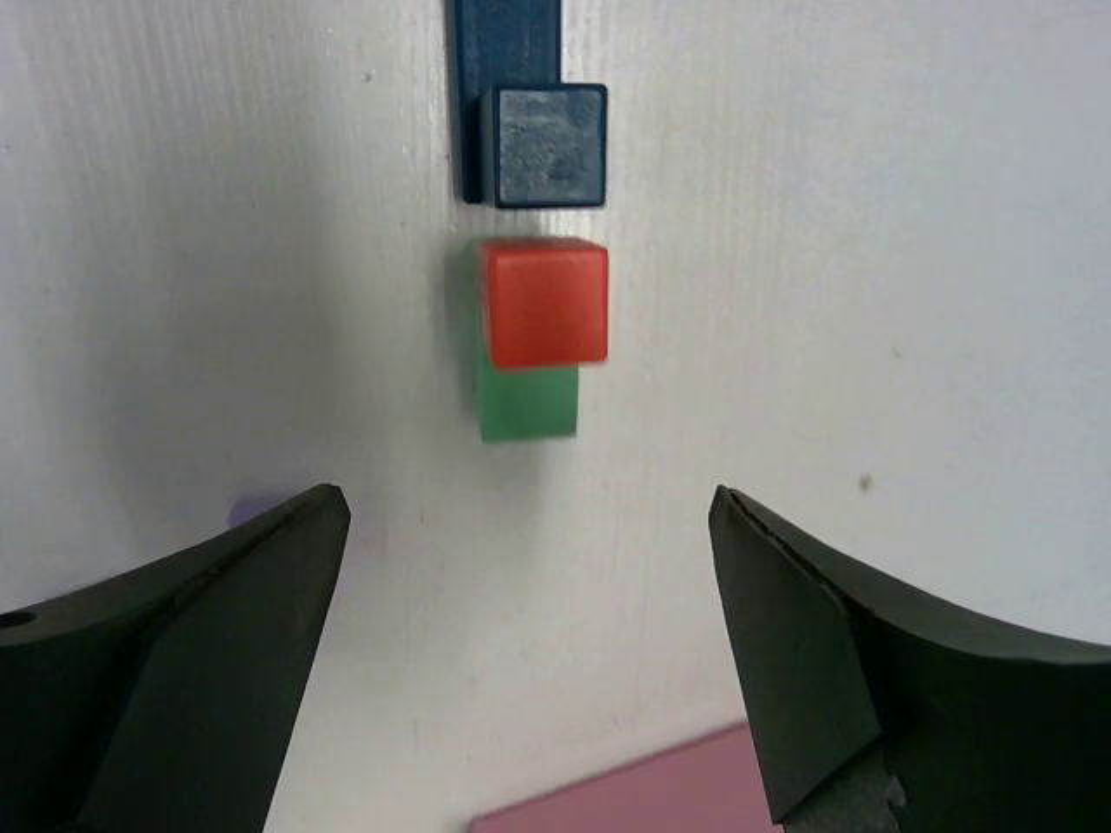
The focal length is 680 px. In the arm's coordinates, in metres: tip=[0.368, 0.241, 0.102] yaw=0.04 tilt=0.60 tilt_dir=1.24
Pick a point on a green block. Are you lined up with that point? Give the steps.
Green block: pixel (523, 403)
Where the gripper would land if lowered straight down: (488, 418)
Offset right in the image ~ 0.011 m
Offset up in the image ~ 0.004 m
Image right, in the arm's axes = (cos(yaw), sin(yaw)) = (cos(0.04), sin(0.04)) = (0.999, 0.040)
Image up, in the arm's axes = (-sin(yaw), cos(yaw)) = (-0.040, 0.999)
Move = offset right * image right + offset up * image up = 0.011 * (0.999, 0.040) + 0.004 * (-0.040, 0.999) = (0.011, 0.004) m
Goal = tip + move = (0.368, 0.241) + (0.011, 0.004) = (0.379, 0.245) m
Length of the move = sqrt(0.011**2 + 0.004**2) = 0.012 m
Lined up (within 0.02 m)? 0.012 < 0.02, so yes
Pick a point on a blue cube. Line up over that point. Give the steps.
Blue cube: pixel (542, 131)
Where the gripper would land if lowered straight down: (488, 418)
Offset right in the image ~ 0.013 m
Offset up in the image ~ 0.079 m
Image right, in the arm's axes = (cos(yaw), sin(yaw)) = (cos(0.04), sin(0.04)) = (0.999, 0.040)
Image up, in the arm's axes = (-sin(yaw), cos(yaw)) = (-0.040, 0.999)
Move = offset right * image right + offset up * image up = 0.013 * (0.999, 0.040) + 0.079 * (-0.040, 0.999) = (0.010, 0.079) m
Goal = tip + move = (0.368, 0.241) + (0.010, 0.079) = (0.378, 0.320) m
Length of the move = sqrt(0.010**2 + 0.079**2) = 0.080 m
Already lined up (within 0.02 m)? 0.080 >= 0.02, so no
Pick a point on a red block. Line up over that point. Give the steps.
Red block: pixel (545, 285)
Where the gripper would land if lowered straight down: (488, 418)
Offset right in the image ~ 0.011 m
Offset up in the image ~ 0.043 m
Image right, in the arm's axes = (cos(yaw), sin(yaw)) = (cos(0.04), sin(0.04)) = (0.999, 0.040)
Image up, in the arm's axes = (-sin(yaw), cos(yaw)) = (-0.040, 0.999)
Move = offset right * image right + offset up * image up = 0.011 * (0.999, 0.040) + 0.043 * (-0.040, 0.999) = (0.009, 0.043) m
Goal = tip + move = (0.368, 0.241) + (0.009, 0.043) = (0.377, 0.284) m
Length of the move = sqrt(0.009**2 + 0.043**2) = 0.044 m
Already lined up (within 0.02 m)? 0.044 >= 0.02, so no
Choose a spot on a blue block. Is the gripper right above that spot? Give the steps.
Blue block: pixel (507, 39)
Where the gripper would land if lowered straight down: (488, 418)
Offset right in the image ~ 0.010 m
Offset up in the image ~ 0.104 m
Image right, in the arm's axes = (cos(yaw), sin(yaw)) = (cos(0.04), sin(0.04)) = (0.999, 0.040)
Image up, in the arm's axes = (-sin(yaw), cos(yaw)) = (-0.040, 0.999)
Move = offset right * image right + offset up * image up = 0.010 * (0.999, 0.040) + 0.104 * (-0.040, 0.999) = (0.006, 0.104) m
Goal = tip + move = (0.368, 0.241) + (0.006, 0.104) = (0.374, 0.345) m
Length of the move = sqrt(0.006**2 + 0.104**2) = 0.104 m
Lined up (within 0.02 m)? 0.104 >= 0.02, so no
